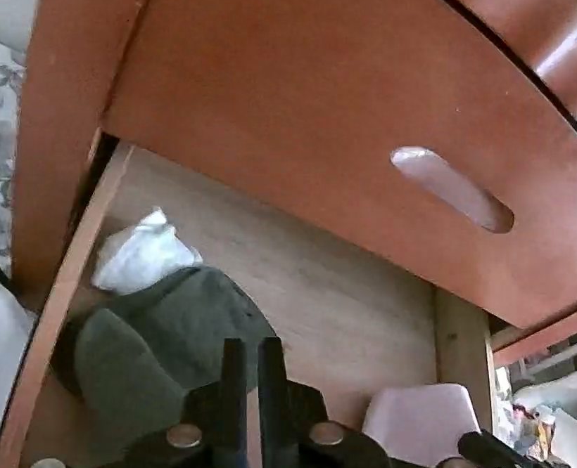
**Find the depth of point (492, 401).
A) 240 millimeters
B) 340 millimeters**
B

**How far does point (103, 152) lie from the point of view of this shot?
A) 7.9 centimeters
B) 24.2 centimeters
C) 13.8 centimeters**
B

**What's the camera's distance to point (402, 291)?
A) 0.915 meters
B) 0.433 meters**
B

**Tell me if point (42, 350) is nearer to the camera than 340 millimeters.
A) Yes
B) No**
A

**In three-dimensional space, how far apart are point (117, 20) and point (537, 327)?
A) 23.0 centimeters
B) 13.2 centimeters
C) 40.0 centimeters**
C

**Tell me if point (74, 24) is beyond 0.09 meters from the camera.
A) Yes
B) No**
A

